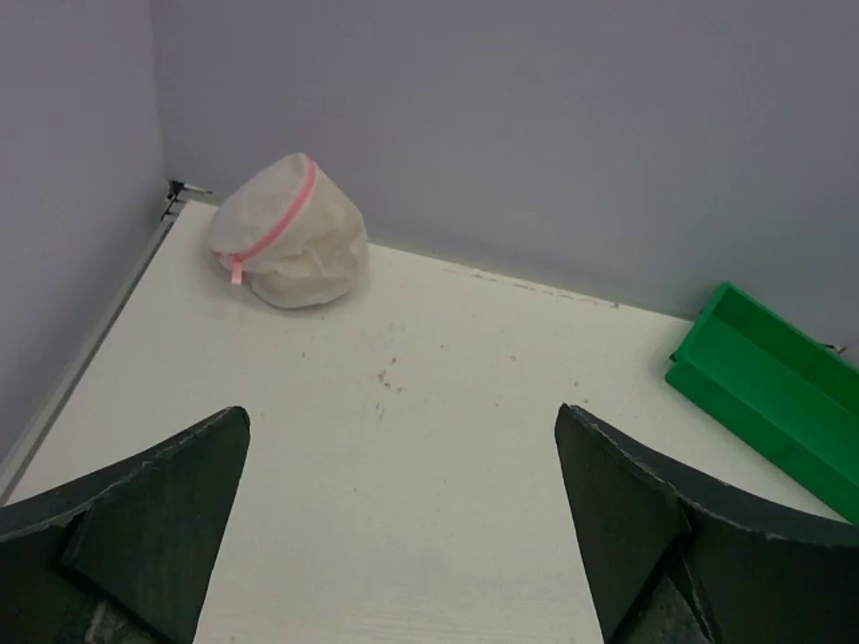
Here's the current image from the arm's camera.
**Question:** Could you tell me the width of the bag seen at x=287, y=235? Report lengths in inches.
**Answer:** 6.8 in

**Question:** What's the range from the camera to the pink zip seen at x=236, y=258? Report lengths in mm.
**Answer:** 578 mm

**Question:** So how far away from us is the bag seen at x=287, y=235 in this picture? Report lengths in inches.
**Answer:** 22.2 in

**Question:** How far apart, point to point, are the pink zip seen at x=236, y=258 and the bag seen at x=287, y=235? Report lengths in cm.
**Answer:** 6.7 cm

